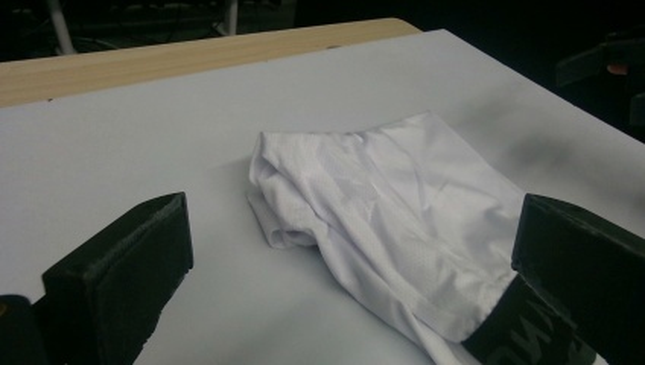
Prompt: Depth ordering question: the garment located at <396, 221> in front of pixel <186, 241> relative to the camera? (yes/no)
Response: no

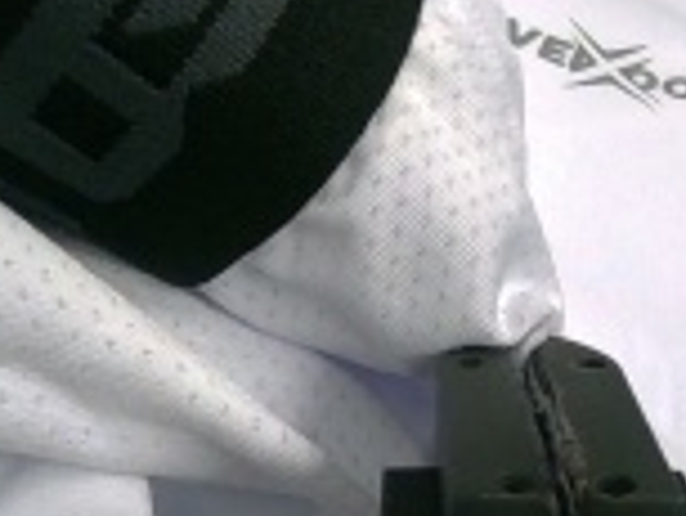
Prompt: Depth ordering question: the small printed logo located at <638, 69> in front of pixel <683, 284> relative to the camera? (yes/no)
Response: no

